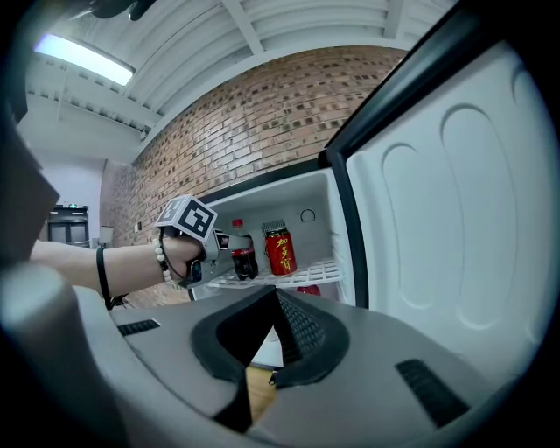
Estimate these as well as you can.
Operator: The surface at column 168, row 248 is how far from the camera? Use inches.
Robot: 7.5
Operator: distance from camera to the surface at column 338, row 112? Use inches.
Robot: 21.9
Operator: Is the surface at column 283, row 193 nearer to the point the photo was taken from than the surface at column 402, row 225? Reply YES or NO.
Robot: NO.
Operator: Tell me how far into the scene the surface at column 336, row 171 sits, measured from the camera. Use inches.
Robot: 5.9
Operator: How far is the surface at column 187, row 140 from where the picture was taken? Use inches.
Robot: 32.4
